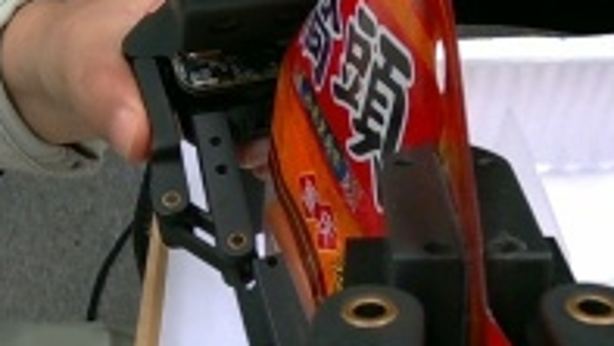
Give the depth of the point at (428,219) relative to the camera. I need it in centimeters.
About 8.4 cm
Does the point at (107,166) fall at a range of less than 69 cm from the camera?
No
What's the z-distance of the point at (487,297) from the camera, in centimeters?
About 7.7 cm
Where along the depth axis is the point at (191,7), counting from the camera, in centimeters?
About 19.2 cm
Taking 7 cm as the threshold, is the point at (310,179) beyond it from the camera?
Yes
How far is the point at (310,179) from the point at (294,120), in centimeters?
About 1.5 cm
